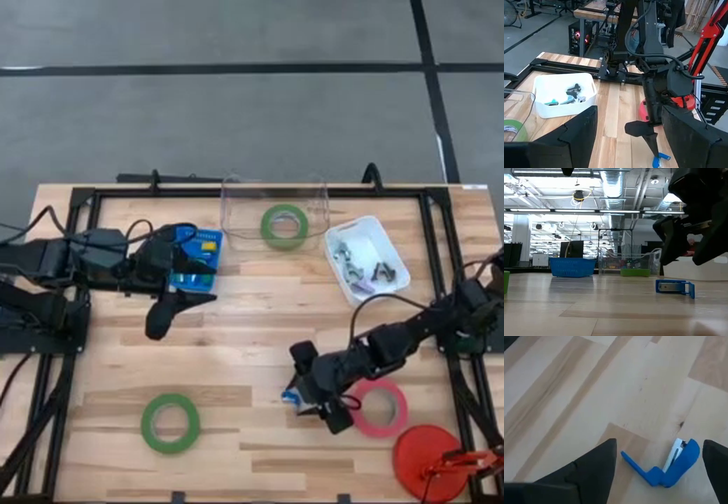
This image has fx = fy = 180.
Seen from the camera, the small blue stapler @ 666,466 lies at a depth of 13.2 centimetres.
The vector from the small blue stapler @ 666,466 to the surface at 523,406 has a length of 13.4 centimetres.
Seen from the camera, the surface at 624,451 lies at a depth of 14.6 centimetres.
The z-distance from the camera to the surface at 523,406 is 17.5 centimetres.
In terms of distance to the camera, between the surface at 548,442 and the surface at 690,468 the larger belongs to the surface at 548,442.
